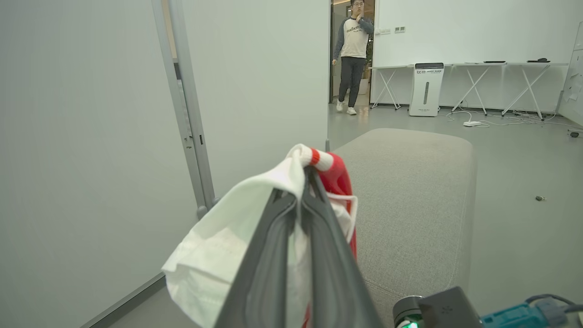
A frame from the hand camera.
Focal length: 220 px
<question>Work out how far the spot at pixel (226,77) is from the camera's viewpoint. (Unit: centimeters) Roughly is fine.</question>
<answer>I'd estimate 82cm.</answer>
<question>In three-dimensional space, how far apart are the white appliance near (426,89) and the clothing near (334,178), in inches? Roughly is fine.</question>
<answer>Best guess: 139in.</answer>
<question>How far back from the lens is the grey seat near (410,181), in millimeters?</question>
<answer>Around 659mm.</answer>
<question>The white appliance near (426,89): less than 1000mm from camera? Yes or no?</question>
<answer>no</answer>
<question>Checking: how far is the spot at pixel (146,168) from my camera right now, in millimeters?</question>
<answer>Estimated at 655mm.</answer>
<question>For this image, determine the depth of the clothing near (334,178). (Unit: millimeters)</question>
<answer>That's 101mm.</answer>
